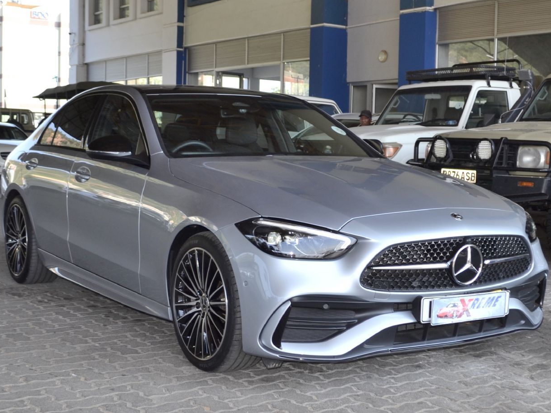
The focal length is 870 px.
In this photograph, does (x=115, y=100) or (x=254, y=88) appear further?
(x=254, y=88)

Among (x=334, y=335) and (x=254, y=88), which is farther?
(x=254, y=88)

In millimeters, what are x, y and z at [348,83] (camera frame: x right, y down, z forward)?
(2005, -3409, 24188)

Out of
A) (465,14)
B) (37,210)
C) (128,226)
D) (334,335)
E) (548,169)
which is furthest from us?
(465,14)

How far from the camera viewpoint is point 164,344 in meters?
5.39

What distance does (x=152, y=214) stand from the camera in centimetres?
506

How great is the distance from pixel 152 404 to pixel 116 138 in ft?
5.97

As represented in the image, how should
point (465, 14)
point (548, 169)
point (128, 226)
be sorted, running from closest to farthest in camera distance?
point (128, 226), point (548, 169), point (465, 14)

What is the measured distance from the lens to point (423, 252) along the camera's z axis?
14.5 feet

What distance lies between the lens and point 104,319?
239 inches

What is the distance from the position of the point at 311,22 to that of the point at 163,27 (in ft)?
31.0

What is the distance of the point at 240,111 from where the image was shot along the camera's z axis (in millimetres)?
5932

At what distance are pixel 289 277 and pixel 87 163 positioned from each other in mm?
2326

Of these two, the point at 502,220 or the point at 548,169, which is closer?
the point at 502,220

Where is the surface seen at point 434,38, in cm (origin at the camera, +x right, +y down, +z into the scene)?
(383, -404, 2102)

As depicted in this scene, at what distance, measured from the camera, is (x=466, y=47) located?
67.2 ft

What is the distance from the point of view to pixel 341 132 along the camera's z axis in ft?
21.0

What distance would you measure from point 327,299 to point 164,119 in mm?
1932

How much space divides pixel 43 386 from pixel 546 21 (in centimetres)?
1619

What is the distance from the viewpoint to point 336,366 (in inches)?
196

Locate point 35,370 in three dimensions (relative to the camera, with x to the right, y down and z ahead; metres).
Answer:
(-1.32, 0.90, 4.80)

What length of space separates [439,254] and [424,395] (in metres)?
0.73

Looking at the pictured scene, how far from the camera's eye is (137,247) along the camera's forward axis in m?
5.21
